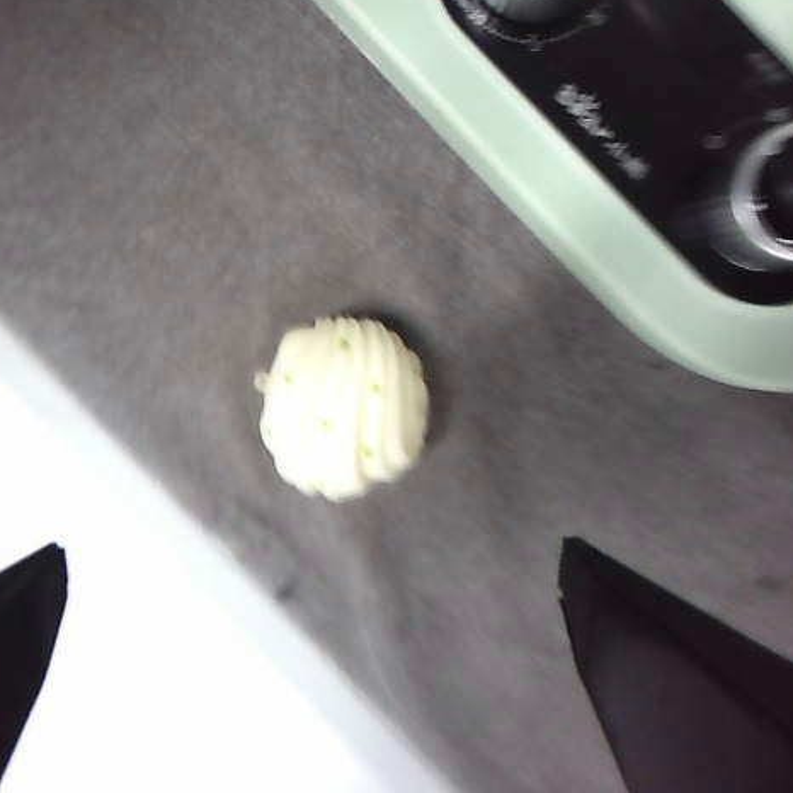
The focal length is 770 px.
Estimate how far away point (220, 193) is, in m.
0.261
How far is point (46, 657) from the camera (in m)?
0.115
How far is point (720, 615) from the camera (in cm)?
25.3
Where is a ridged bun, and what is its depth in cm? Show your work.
Pixel: (342, 405)
Opposite edges: (333, 319), (354, 498)
Apparent span = √((354 − 333)² + (498 − 319)²) = 180 px
Actual span ≈ 5.8 cm
Distance = focal length × actual span ÷ apparent span = 770 × 5.8 ÷ 180 = 24.8 cm
